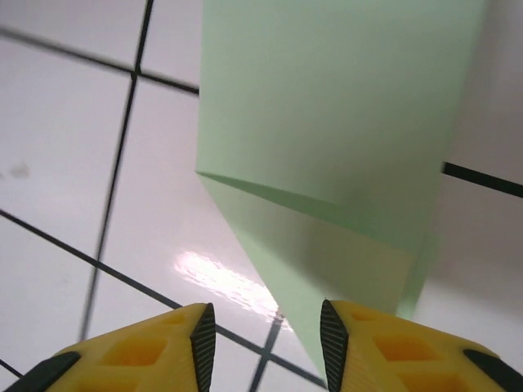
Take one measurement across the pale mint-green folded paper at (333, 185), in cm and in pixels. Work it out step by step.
Physical size ≈ 9.5 cm
Opposite edges: (200, 179), (437, 190)
Apparent size = √((437 − 200)² + (190 − 179)²) = 237 px
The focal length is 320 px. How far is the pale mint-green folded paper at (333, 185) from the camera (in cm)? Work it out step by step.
Distance = focal length × physical size ÷ apparent size = 320 × 9.5 ÷ 237 = 12.8 cm
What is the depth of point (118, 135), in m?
0.16
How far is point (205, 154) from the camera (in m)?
0.14
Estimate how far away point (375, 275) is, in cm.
12.4
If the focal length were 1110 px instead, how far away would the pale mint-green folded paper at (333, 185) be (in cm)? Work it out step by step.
Distance = focal length × physical size ÷ apparent size = 1110 × 9.5 ÷ 237 = 44.5 cm
